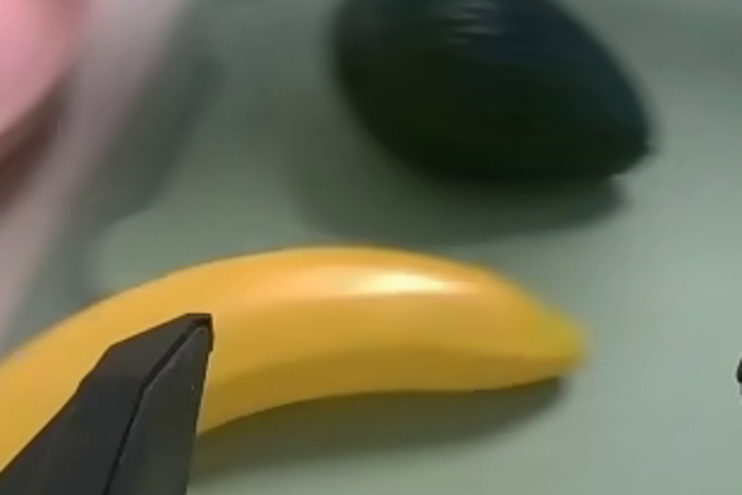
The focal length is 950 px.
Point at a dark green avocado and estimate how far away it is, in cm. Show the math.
Pixel: (463, 68)
Endpoints: (337, 54), (630, 83)
Size in pixels = √((630 − 337)² + (83 − 54)²) = 294 px
Actual size ≈ 8.1 cm
Distance from the camera = focal length × actual size / size in pixels = 950 × 8.1 / 294 = 26.2 cm
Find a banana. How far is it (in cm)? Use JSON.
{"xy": [314, 324], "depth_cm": 21.1}
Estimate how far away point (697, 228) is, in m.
0.273
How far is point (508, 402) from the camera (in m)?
0.234
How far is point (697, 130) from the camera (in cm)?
30.0
